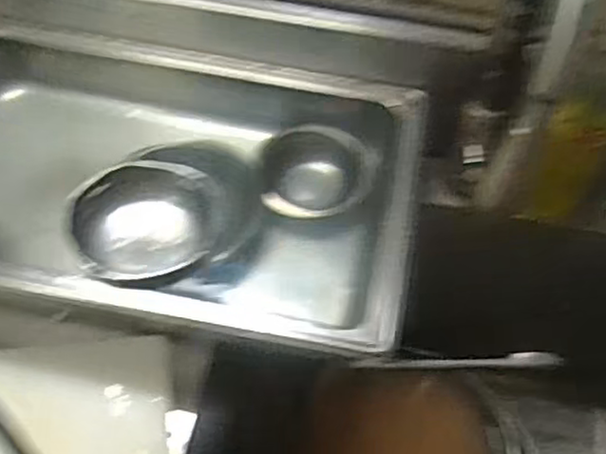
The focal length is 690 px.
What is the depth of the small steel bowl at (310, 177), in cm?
79.3
